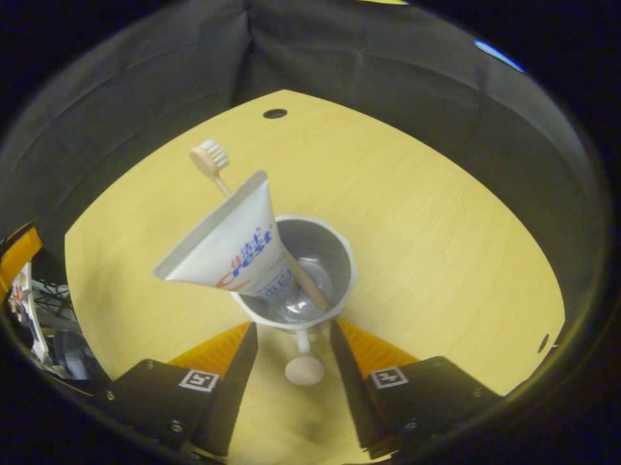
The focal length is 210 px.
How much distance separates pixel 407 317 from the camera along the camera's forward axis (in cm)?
21.1

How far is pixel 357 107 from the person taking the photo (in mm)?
445

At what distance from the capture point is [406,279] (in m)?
0.23

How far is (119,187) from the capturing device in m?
0.35

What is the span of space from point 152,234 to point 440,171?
53.4 centimetres

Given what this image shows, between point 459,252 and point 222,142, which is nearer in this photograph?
point 459,252

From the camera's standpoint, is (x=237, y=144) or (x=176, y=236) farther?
(x=237, y=144)

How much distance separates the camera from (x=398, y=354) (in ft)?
0.31

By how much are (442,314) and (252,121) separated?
57.3 cm

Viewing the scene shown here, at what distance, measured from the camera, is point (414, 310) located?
21.4 centimetres

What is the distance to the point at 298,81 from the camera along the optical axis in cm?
50.5

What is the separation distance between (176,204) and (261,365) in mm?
315

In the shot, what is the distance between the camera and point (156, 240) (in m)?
0.27

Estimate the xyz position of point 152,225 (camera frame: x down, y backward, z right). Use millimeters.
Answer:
(-17, -285, -274)

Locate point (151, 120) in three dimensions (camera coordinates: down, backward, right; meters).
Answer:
(-0.498, -0.499, -0.590)

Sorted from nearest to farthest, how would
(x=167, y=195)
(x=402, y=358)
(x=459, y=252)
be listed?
(x=402, y=358)
(x=459, y=252)
(x=167, y=195)

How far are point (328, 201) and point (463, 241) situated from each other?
0.729 ft

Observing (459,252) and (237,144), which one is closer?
(459,252)

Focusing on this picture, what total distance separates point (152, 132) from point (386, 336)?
3.196 ft

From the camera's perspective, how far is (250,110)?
46.4cm

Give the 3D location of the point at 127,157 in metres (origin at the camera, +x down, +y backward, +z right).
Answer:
(-0.343, -0.520, -0.700)

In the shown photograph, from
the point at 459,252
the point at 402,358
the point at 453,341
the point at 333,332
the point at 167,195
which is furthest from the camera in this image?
the point at 167,195

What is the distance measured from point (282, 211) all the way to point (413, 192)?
0.21 meters
